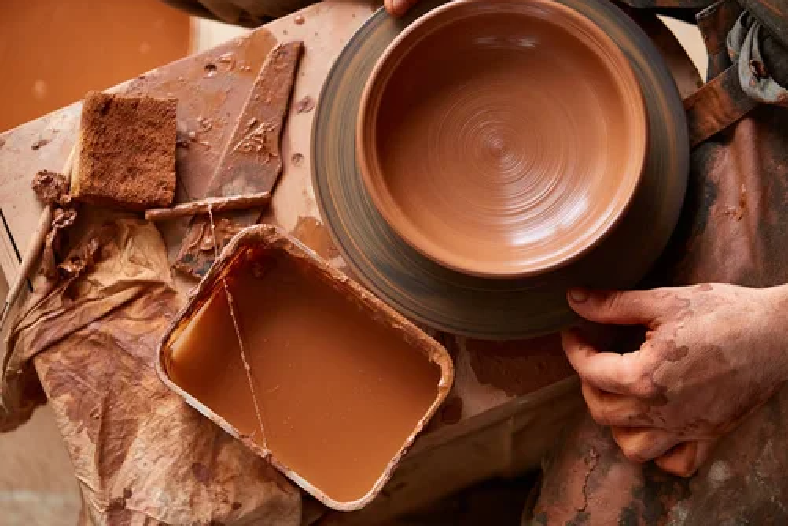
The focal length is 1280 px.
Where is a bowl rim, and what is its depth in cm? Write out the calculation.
Location: (371, 140)
Opposite edges: (356, 150), (645, 122)
Apparent size = √((645 − 356)² + (150 − 122)²) = 290 px
Physical size ≈ 21.0 cm
Distance from the camera = focal length × physical size / apparent size = 1280 × 21.0 / 290 = 92.7 cm
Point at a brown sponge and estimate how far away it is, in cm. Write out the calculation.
Location: (126, 151)
Opposite edges: (120, 207), (131, 98)
Apparent size = √((131 − 120)² + (207 − 98)²) = 110 px
Physical size ≈ 8.2 cm
Distance from the camera = focal length × physical size / apparent size = 1280 × 8.2 / 110 = 95.4 cm
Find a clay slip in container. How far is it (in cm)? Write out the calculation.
Location: (305, 367)
Opposite edges: (198, 285), (406, 446)
Apparent size = √((406 − 198)² + (446 − 285)²) = 263 px
Physical size ≈ 19.8 cm
Distance from the camera = focal length × physical size / apparent size = 1280 × 19.8 / 263 = 96.4 cm
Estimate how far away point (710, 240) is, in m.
0.956
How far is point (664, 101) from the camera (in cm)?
96.5
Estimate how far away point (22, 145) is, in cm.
98.0
